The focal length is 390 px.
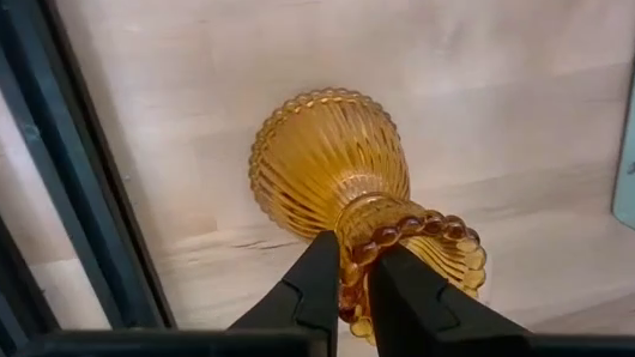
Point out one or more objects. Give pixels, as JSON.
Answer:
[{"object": "amber glass candle stick holder", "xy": [348, 199]}]

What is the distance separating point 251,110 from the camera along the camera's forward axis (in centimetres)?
16.2

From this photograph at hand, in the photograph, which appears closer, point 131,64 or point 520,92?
point 131,64

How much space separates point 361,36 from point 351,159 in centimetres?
5.7

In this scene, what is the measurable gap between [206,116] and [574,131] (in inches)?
6.71

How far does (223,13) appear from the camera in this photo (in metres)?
0.15

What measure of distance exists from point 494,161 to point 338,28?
96 mm

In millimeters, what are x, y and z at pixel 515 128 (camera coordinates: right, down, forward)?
(92, -23, 181)

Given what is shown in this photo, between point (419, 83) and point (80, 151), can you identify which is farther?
point (419, 83)

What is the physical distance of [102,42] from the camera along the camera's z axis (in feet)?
0.48

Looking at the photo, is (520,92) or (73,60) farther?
(520,92)

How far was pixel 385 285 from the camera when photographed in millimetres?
83

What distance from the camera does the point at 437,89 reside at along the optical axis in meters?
0.17

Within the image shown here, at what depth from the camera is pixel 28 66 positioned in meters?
0.13

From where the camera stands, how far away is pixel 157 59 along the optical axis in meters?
0.15

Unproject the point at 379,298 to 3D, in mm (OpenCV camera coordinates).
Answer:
(14, 28, 88)

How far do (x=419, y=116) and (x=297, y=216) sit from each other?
0.08m

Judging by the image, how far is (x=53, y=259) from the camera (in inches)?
6.84
